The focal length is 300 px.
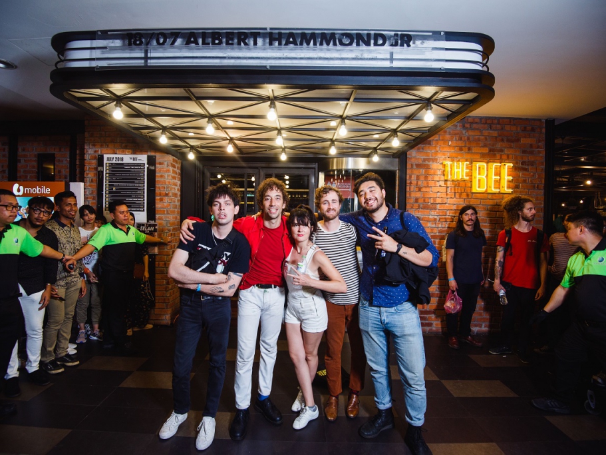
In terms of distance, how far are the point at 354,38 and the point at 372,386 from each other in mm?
3331

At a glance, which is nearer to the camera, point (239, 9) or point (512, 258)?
point (239, 9)

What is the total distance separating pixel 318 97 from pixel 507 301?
3.49m

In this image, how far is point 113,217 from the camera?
3858 millimetres

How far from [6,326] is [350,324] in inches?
114

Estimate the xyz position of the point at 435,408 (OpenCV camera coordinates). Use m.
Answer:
(1.23, 1.68, 2.84)

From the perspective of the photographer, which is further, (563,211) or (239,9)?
(563,211)

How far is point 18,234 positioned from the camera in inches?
104

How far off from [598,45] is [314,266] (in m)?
3.49

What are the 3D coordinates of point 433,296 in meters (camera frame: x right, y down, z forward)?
(2.03, 1.08, 4.78)

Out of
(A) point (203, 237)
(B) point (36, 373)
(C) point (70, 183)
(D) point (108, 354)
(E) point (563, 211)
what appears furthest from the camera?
(E) point (563, 211)

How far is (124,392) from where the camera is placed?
116 inches

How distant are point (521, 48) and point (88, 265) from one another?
562 cm

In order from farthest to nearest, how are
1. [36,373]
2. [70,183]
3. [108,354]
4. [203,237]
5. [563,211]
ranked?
[563,211] > [70,183] > [108,354] > [36,373] > [203,237]

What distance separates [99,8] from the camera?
2499 millimetres

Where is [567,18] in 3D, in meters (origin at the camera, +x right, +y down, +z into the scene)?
(2.23, -1.76, 2.60)

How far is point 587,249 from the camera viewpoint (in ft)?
8.67

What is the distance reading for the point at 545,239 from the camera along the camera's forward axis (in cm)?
405

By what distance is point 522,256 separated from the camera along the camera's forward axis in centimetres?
398

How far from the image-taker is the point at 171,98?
286 cm

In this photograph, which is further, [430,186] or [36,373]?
[430,186]

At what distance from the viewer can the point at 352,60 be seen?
8.07 ft

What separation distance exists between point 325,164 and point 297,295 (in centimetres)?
329
